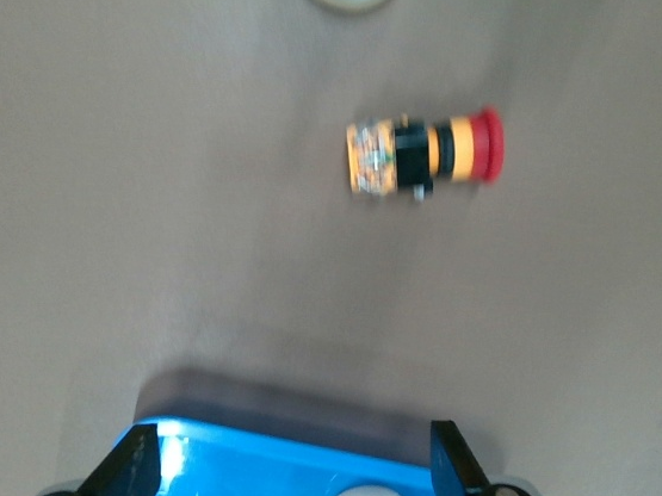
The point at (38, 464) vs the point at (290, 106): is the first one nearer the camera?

Nope

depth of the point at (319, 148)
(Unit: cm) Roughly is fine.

About 26 cm from the camera.

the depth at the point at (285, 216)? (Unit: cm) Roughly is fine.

Depth: 27 cm.

